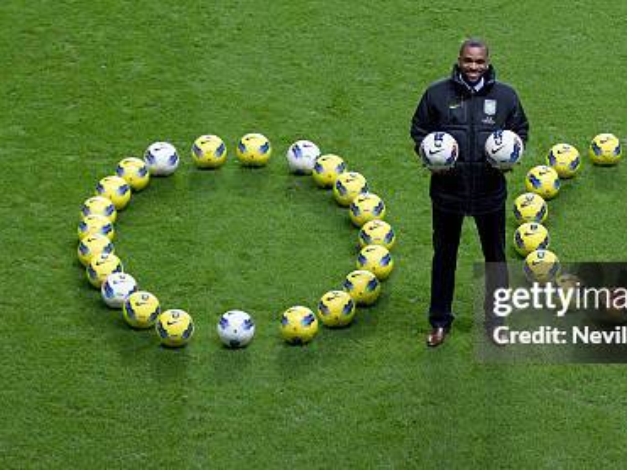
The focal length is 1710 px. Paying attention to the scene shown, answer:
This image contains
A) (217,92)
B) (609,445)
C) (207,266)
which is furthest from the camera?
(217,92)

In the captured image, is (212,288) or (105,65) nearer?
(212,288)

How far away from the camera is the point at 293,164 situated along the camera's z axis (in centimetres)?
2009

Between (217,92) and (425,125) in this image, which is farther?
(217,92)

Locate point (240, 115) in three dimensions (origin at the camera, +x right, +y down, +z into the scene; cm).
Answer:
(-91, -150, 2151)

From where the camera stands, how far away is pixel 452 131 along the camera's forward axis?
16.2 metres

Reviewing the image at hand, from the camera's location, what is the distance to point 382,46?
75.3ft

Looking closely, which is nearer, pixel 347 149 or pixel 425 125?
pixel 425 125

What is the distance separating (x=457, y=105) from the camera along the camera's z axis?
16162 millimetres

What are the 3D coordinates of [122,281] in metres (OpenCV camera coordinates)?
(-1.98, 0.48, 17.83)

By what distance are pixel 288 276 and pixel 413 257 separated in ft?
4.61

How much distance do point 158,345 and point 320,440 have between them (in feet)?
7.52

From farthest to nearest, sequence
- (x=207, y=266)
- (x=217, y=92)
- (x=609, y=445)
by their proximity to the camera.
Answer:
1. (x=217, y=92)
2. (x=207, y=266)
3. (x=609, y=445)

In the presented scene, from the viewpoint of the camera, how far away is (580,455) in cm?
1563

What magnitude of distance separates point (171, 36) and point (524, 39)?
4.79 meters

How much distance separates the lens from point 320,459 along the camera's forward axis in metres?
15.7

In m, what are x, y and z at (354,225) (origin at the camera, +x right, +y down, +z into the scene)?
(0.46, -0.10, 19.25)

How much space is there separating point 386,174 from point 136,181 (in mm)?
2938

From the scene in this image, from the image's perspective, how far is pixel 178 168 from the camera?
67.2 ft

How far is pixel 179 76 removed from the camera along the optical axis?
73.5ft

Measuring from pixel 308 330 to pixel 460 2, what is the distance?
820cm

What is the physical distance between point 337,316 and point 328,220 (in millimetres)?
2199

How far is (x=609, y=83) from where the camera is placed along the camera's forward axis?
2195 centimetres
